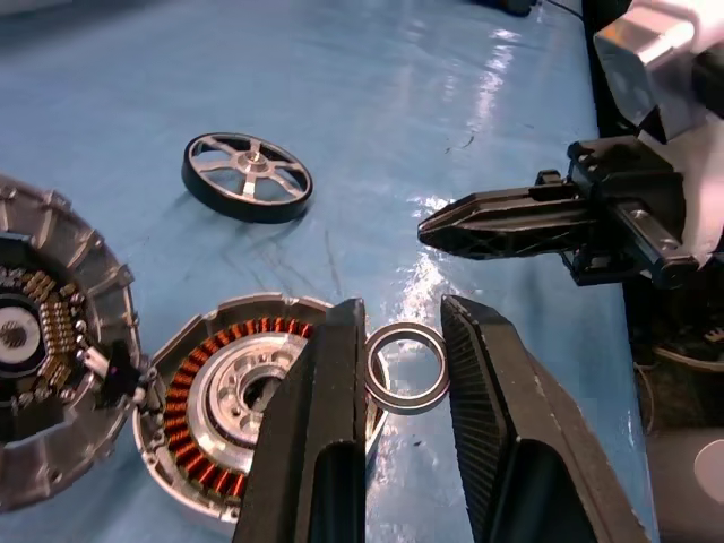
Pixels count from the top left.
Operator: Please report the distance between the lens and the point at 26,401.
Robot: About 125 mm.
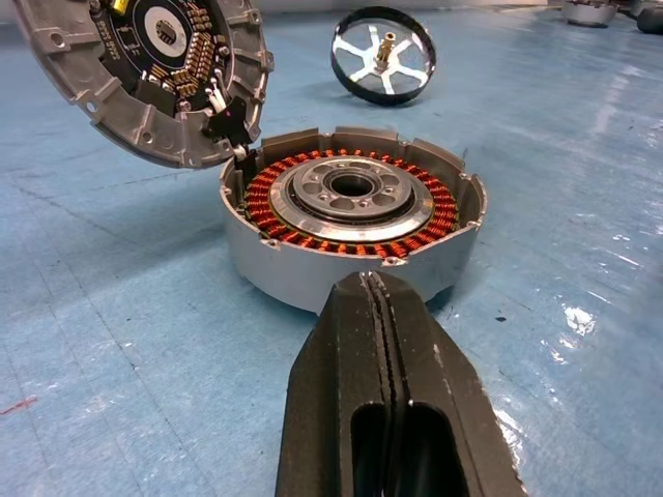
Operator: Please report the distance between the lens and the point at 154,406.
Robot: About 108 mm.
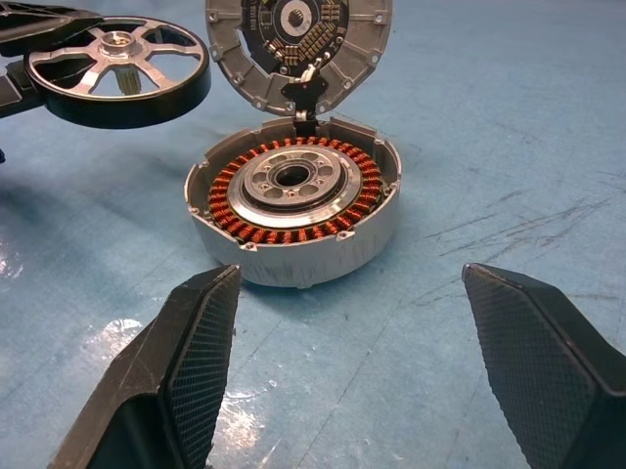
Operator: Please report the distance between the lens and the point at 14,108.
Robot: About 188 mm.
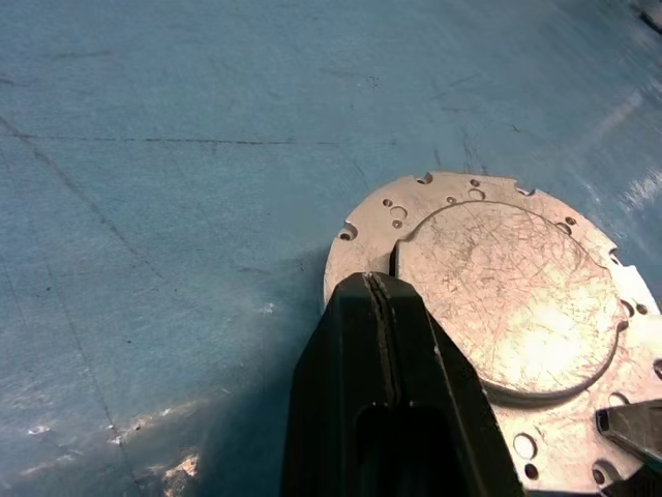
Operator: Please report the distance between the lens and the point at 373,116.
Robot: About 204 mm.
